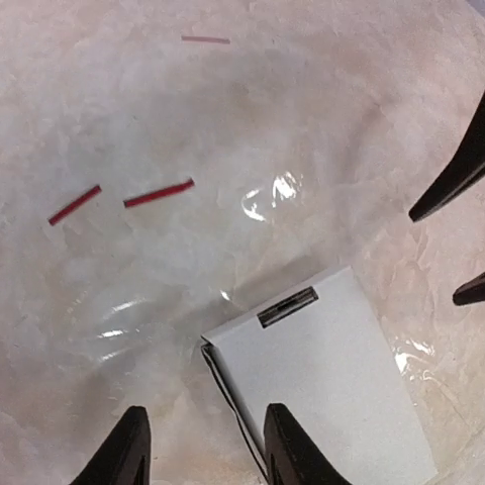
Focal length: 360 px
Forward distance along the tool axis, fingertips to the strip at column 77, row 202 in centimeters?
12.2 cm
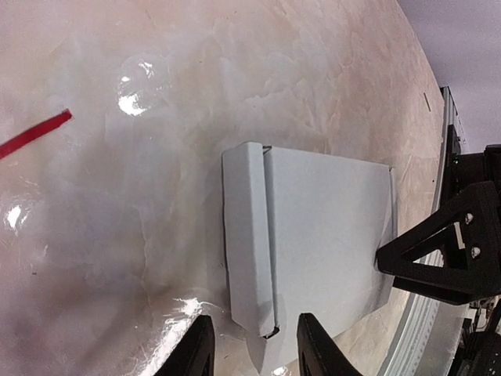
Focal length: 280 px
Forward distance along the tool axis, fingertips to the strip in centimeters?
2.1 cm
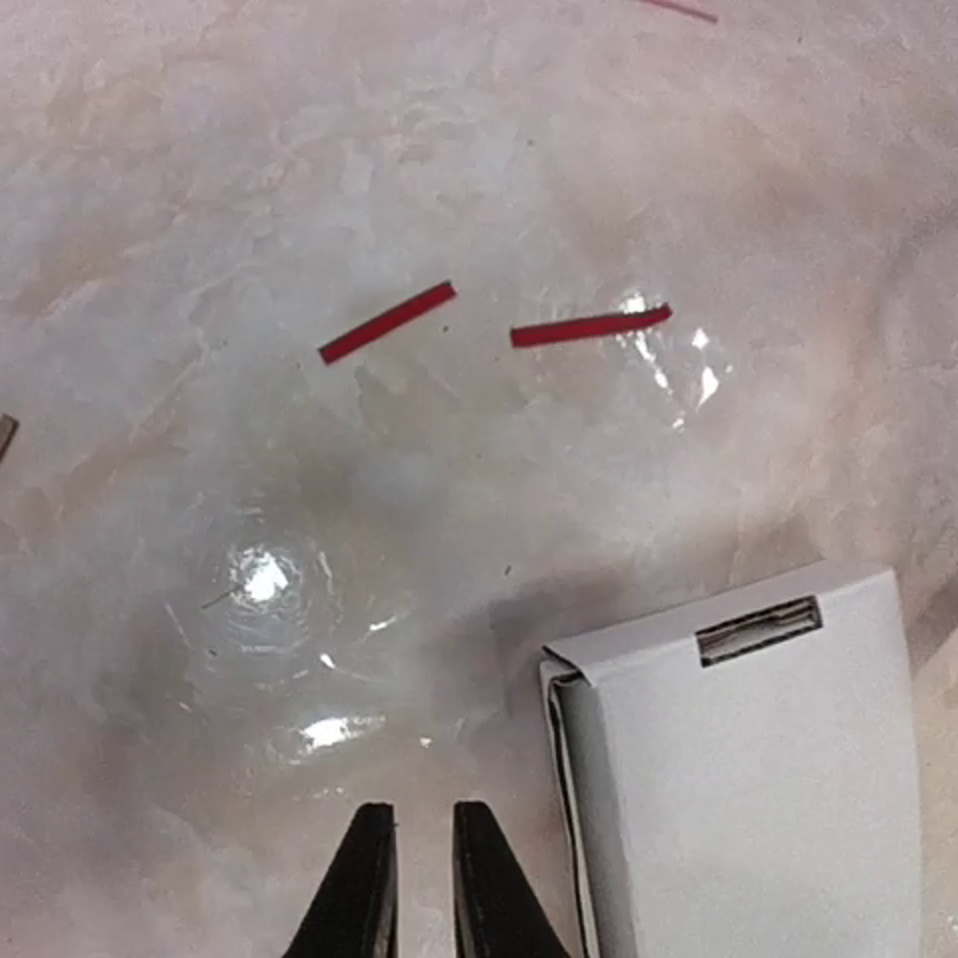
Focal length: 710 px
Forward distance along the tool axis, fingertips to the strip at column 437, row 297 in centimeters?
10.4 cm
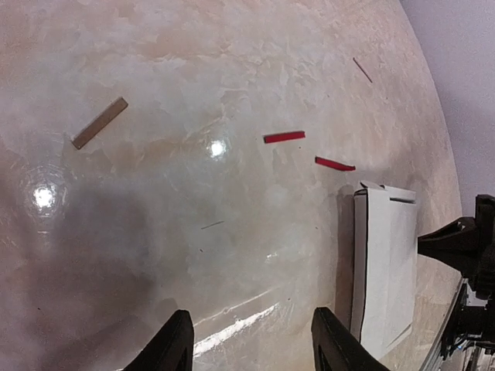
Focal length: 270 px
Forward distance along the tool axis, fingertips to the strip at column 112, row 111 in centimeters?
4.7 cm
